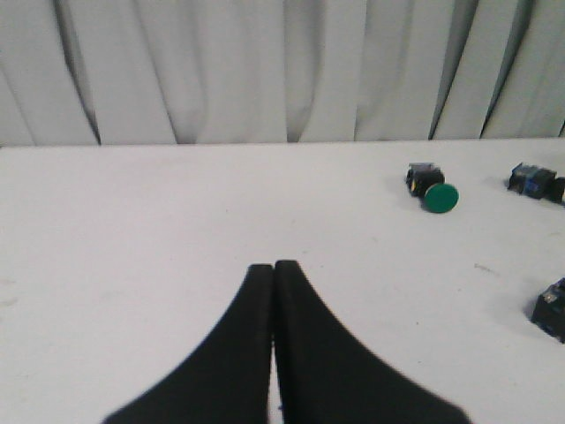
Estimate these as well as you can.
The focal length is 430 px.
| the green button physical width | 3.7 centimeters |
